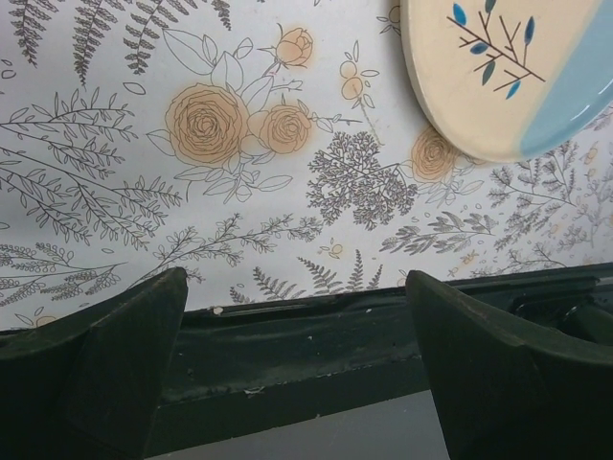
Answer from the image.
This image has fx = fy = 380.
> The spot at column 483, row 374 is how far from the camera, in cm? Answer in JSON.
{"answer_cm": 9.0}
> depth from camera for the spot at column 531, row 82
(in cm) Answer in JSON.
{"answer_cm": 23.4}
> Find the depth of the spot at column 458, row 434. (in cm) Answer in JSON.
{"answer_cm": 10.3}
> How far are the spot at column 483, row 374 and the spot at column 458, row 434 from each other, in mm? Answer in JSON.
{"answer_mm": 26}
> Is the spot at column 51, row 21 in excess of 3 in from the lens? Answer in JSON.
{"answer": true}
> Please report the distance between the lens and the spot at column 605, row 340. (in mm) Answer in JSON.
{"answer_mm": 365}
